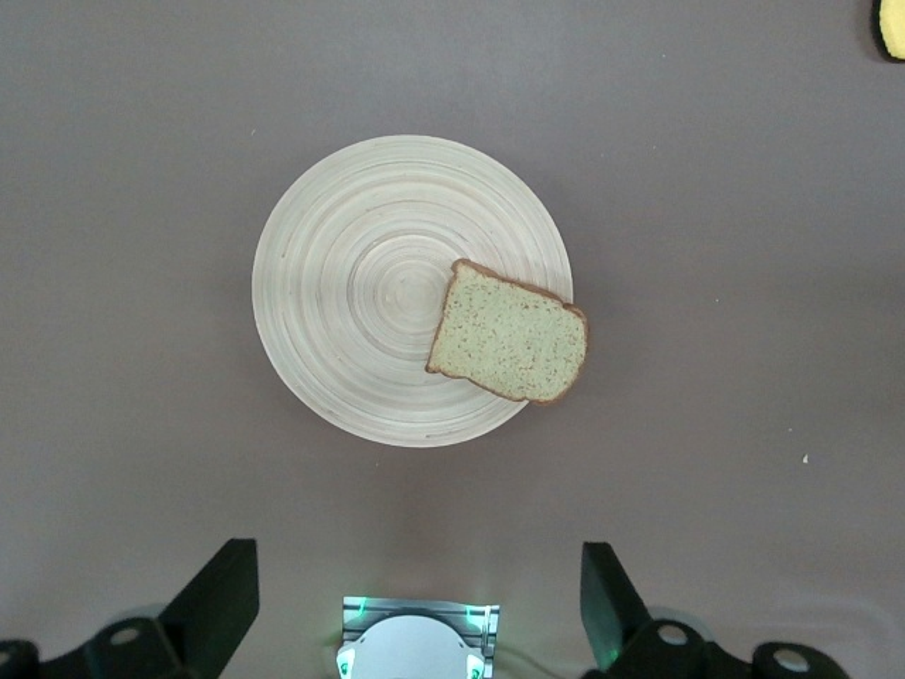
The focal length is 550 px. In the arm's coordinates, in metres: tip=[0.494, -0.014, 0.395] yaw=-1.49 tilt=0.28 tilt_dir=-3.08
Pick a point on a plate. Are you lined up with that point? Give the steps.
Plate: at (361, 275)
Where the gripper would land: (446, 266)
Error right in the image ≈ -0.083 m
Error up in the image ≈ -0.006 m
Image right, in the arm's axes = (cos(yaw), sin(yaw)) = (cos(-1.49), sin(-1.49)) = (0.081, -0.997)
Image up, in the arm's axes = (-sin(yaw), cos(yaw)) = (0.997, 0.081)
Move = error right · image right + error up · image up = -0.083 · (0.081, -0.997) + (-0.006) · (0.997, 0.081) = (-0.013, 0.082) m
New position = tip + move = (0.494, -0.014) + (-0.013, 0.082) = (0.481, 0.068) m
Distance to move = √((-0.013)² + 0.082²) = 0.083 m
Lined up (within 0.02 m)? 0.083 ≥ 0.02, so no
